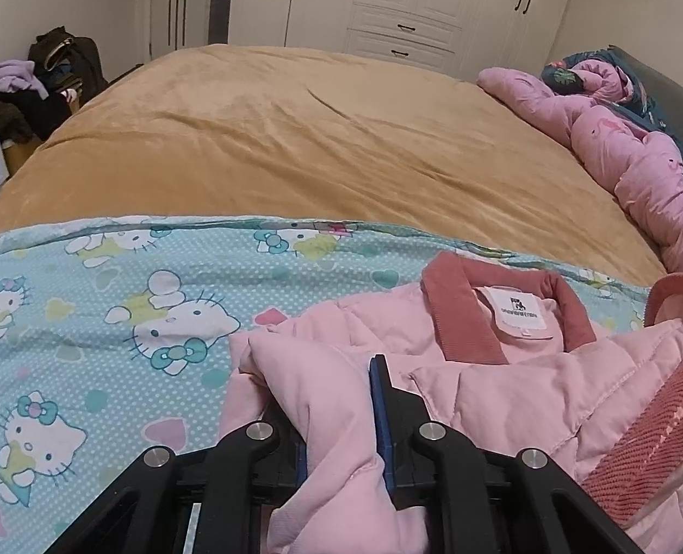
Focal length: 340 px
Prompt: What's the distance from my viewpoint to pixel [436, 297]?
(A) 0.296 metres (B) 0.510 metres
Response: A

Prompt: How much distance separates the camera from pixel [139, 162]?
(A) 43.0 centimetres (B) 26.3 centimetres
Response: A

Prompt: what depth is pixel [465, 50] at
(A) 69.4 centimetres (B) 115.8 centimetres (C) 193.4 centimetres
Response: C

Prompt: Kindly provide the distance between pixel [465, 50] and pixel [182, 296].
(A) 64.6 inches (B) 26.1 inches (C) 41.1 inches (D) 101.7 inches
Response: D

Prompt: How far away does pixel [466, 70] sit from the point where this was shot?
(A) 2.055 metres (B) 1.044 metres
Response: A

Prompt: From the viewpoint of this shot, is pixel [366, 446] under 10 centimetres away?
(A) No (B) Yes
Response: B

